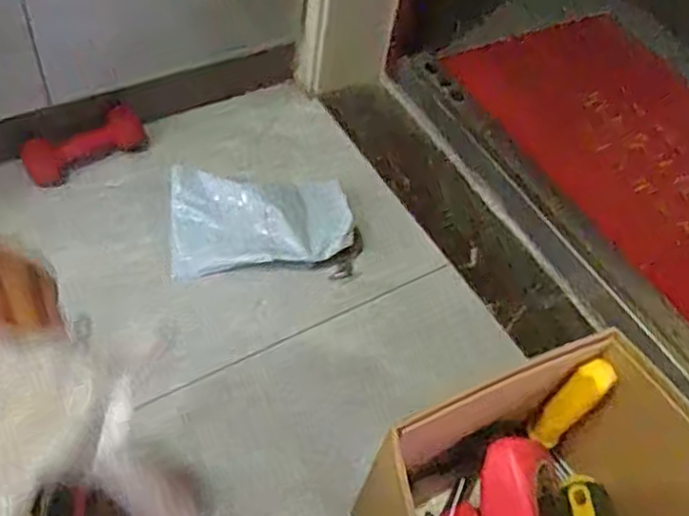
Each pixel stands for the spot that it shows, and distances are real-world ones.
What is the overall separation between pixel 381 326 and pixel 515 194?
403mm

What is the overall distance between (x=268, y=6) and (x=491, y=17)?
486 mm

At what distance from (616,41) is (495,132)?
1.111 feet

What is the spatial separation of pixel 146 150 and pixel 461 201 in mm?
559

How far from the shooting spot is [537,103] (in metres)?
1.501

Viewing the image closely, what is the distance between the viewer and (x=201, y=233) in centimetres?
105.5

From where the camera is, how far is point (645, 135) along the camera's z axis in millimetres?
1348

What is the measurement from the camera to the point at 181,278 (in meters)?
1.050

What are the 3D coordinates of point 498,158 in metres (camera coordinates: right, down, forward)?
(0.272, -0.175, 1.253)

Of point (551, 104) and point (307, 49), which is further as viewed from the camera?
point (551, 104)

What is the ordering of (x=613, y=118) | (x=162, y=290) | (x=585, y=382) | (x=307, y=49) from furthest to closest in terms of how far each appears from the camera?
(x=613, y=118) > (x=307, y=49) > (x=162, y=290) > (x=585, y=382)

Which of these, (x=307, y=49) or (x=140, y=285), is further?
(x=307, y=49)

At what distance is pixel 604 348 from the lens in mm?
360

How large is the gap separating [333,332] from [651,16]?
0.836 meters

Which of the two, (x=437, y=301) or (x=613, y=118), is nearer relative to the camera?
(x=437, y=301)

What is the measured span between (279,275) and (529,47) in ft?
2.528

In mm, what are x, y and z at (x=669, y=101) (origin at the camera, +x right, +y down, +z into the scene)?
(603, -291, 1316)

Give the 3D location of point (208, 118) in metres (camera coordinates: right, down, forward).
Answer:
(-0.245, -0.251, 1.287)

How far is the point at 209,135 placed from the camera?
1.269m

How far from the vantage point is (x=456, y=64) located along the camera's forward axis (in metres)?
1.525

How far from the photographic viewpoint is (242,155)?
127.1 centimetres

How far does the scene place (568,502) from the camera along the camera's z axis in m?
0.395

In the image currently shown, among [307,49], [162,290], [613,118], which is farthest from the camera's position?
[613,118]
